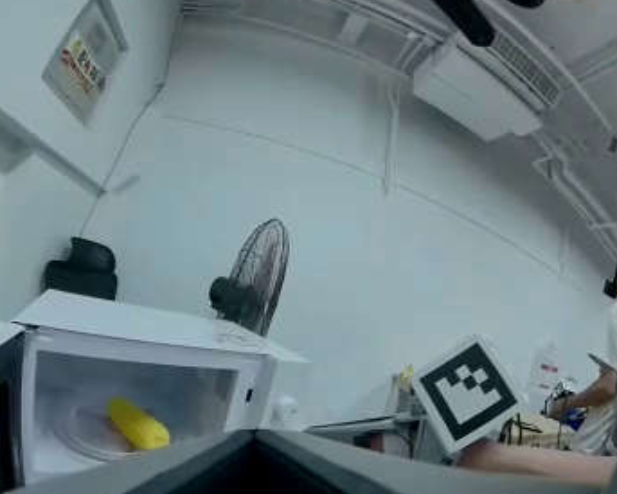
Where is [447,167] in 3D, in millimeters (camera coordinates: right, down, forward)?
(1178, -688, 2295)

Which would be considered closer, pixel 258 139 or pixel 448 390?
pixel 448 390

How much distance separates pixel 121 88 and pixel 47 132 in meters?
0.640

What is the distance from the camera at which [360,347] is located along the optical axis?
1.842 meters

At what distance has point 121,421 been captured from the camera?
0.309m

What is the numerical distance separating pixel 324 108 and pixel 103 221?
1.732m

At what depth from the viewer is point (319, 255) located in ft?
5.986

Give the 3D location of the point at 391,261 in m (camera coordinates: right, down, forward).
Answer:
(0.600, 0.094, 1.995)

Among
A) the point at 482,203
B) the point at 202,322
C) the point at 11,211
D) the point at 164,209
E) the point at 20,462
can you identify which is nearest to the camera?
the point at 20,462

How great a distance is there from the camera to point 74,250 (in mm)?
1033

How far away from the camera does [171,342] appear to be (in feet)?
1.006

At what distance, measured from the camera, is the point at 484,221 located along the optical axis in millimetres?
2371

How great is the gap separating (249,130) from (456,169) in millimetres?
1741

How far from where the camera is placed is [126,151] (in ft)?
4.802

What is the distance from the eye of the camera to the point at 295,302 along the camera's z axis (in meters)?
1.732

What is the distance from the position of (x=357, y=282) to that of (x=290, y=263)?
1.607 feet

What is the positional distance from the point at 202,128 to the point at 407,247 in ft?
5.469

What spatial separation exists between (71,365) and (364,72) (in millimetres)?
2631

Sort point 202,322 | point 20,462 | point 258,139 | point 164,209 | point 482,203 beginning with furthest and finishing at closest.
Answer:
1. point 482,203
2. point 258,139
3. point 164,209
4. point 202,322
5. point 20,462

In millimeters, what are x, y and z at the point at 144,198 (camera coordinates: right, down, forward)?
(-1009, -345, 1526)

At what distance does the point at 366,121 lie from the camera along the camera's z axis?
2.098 metres

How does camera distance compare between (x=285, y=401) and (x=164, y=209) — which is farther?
(x=164, y=209)

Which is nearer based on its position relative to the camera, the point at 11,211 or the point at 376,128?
the point at 11,211
